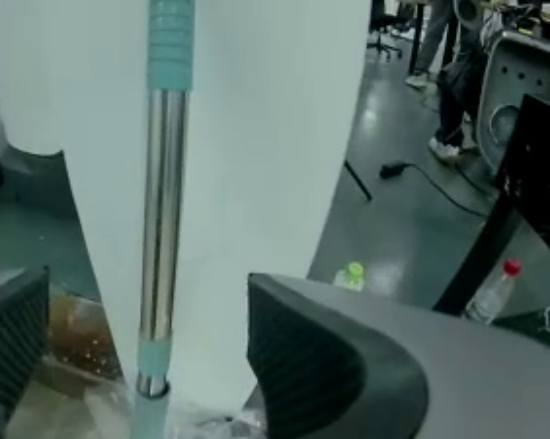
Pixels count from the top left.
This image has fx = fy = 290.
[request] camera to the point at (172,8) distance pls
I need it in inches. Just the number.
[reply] 3
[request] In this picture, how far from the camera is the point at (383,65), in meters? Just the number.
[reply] 2.97
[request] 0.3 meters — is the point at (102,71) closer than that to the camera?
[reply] yes
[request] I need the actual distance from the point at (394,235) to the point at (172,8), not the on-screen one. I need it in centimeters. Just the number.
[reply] 101
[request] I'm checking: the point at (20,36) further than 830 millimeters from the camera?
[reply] no
